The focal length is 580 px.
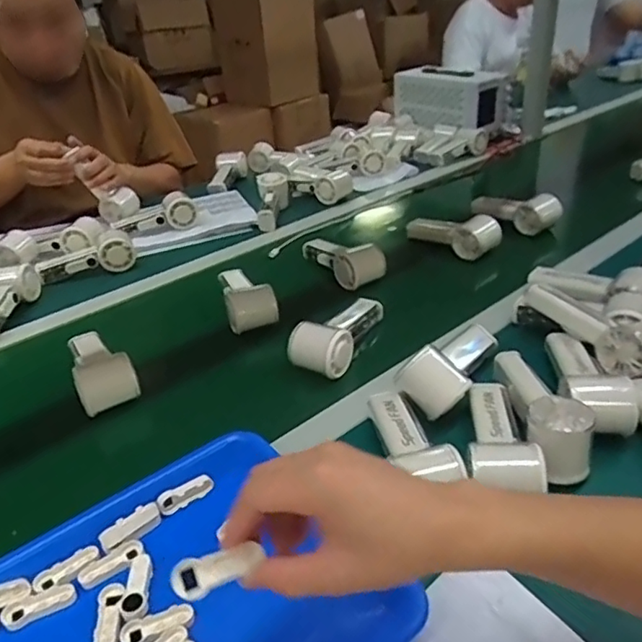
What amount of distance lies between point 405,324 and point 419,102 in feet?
2.509

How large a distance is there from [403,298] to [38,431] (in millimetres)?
566

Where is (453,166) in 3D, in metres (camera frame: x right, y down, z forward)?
(0.291, -0.340, 1.267)

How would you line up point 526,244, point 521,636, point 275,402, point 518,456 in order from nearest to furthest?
point 521,636 → point 518,456 → point 275,402 → point 526,244

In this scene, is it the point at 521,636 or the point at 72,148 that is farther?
the point at 72,148

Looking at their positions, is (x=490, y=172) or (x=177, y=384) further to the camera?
(x=490, y=172)

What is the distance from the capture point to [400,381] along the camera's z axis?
0.578 metres

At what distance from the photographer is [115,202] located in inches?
42.10

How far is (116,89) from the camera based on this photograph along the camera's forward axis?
3.990 feet

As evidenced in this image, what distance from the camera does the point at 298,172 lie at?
1183 mm

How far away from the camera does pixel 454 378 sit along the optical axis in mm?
568

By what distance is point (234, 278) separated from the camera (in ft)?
2.737

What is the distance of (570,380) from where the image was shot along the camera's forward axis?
1.826 ft

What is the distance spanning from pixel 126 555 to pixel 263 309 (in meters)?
0.351

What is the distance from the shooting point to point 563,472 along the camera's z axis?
0.500 meters

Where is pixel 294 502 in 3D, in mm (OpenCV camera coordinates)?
(-14, 93, 296)

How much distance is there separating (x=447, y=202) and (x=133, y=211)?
26.12 inches

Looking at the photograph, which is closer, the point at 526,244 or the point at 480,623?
the point at 480,623

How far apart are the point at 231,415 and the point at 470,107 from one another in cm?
96.6

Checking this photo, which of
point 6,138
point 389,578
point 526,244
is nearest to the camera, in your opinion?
point 389,578

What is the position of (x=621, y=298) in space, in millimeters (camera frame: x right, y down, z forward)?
(346, -26, 663)

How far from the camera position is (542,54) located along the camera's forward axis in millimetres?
1298

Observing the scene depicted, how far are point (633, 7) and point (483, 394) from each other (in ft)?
7.976
